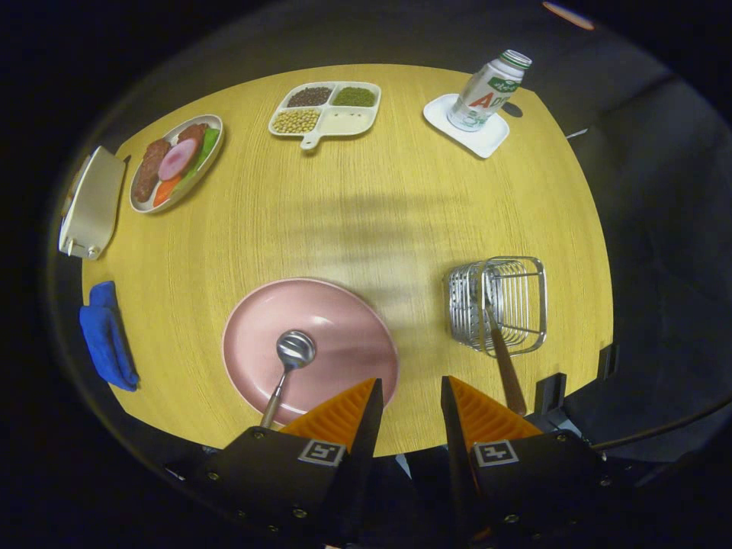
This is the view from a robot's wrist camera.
Q: Please identify which of the spot at x=275, y=326 and the spot at x=540, y=267 is nearest the camera. Tell me briefly.
A: The spot at x=540, y=267 is nearer.
Q: Looking at this photo, is the table at x=382, y=206 farther from the camera than the spoon at x=289, y=366? Write 1 for yes and 0 for no.
A: 1
Q: From where this photo was taken, how far away is the holder at x=500, y=305? Tell me briefly.
A: Depth: 28.6 centimetres.
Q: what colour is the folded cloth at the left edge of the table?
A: Blue
Q: The white coaster at x=485, y=142 to the divided tray at x=326, y=108, how far? Tell me briefly.
A: Around 26.8 centimetres.
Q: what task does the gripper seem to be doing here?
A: It looks like a tabletop task handling utensils, dishes and food items, though the exact step isn't clear.
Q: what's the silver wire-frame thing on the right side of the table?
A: It's a small metal wire basket.
